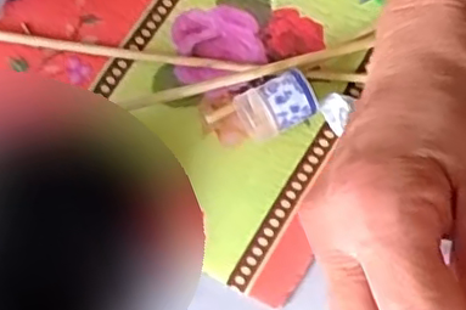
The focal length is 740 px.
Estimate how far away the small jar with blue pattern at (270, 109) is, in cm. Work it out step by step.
Endpoints: (240, 124), (313, 89)
Physical size ≈ 7.7 cm
Size in the image = sqrt((313 - 240)^2 + (124 - 89)^2) = 81 px
Distance = focal length * physical size / size in the image = 740 * 7.7 / 81 = 70.3 cm
